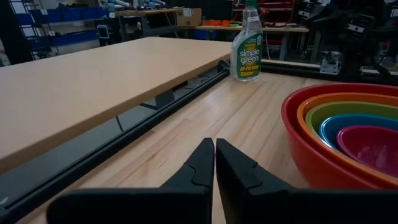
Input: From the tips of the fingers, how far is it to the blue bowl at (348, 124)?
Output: The blue bowl at (348, 124) sits 0.283m from the gripper's fingertips.
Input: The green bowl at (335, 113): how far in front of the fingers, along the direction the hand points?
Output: Depth-wise, along the approach, the green bowl at (335, 113) lies in front of the fingers by 0.199m.
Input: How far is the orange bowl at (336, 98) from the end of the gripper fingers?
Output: The orange bowl at (336, 98) lies roughly 0.298m from the fingertips.
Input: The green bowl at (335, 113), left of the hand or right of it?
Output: For alignment with the green bowl at (335, 113), the direction of travel is right.
